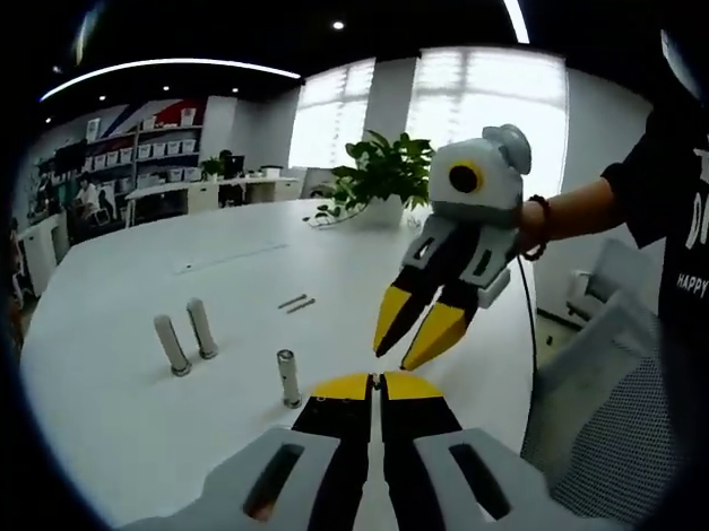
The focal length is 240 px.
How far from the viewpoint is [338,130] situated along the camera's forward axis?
316.9cm

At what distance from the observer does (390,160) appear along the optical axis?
77.3cm

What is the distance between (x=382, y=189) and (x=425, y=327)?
692mm

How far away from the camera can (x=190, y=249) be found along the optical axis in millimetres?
495

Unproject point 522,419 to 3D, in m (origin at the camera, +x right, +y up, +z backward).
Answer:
(0.172, -0.162, -0.164)

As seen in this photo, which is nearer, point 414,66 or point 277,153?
point 414,66

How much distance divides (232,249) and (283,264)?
0.161m

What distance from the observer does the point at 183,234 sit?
59.2 cm

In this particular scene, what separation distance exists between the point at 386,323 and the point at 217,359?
0.196 metres

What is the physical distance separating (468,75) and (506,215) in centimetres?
287.0

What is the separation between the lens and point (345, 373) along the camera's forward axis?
233 mm

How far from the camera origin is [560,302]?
1.691 meters

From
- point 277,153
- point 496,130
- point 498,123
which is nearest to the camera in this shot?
point 496,130

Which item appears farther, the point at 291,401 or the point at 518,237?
the point at 291,401

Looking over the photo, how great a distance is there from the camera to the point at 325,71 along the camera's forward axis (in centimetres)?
312.1

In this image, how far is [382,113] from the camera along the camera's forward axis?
8.227 ft

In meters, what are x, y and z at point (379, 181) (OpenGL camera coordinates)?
(0.081, 0.284, -0.770)

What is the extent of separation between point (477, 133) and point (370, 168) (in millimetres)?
1950

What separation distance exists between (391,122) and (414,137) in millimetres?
341

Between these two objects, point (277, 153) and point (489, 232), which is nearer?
point (489, 232)

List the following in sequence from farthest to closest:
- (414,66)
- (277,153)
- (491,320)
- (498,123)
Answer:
(277,153) → (414,66) → (498,123) → (491,320)

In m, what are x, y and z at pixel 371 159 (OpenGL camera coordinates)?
(0.057, 0.382, -0.807)

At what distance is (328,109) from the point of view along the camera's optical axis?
3221 millimetres
